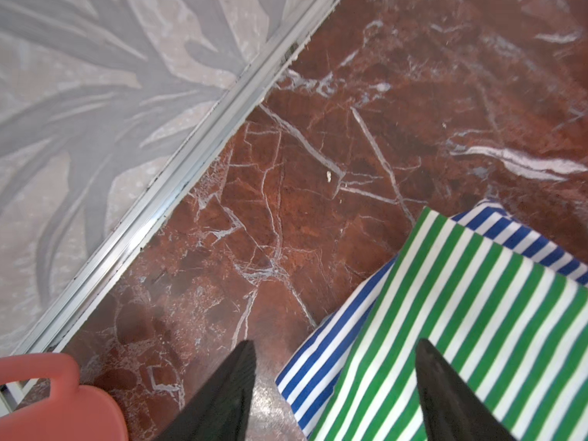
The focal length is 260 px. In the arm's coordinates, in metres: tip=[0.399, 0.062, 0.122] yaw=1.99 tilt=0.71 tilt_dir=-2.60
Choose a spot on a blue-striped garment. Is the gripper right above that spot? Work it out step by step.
Blue-striped garment: pixel (307, 378)
Where the gripper would land: (345, 321)
Gap right in the image ≈ -0.024 m
Gap up in the image ≈ -0.032 m
Image right, in the arm's axes = (cos(yaw), sin(yaw)) = (cos(1.99), sin(1.99)) = (-0.407, 0.913)
Image up, in the arm's axes = (-sin(yaw), cos(yaw)) = (-0.913, -0.407)
Move = gap right · image right + gap up · image up = -0.024 · (-0.407, 0.913) + (-0.032) · (-0.913, -0.407) = (0.039, -0.009) m
Goal = tip + move = (0.399, 0.062) + (0.039, -0.009) = (0.438, 0.053) m
Distance to move = √(0.039² + (-0.009)²) = 0.040 m
Lined up (within 0.02 m)? 0.040 ≥ 0.02, so no
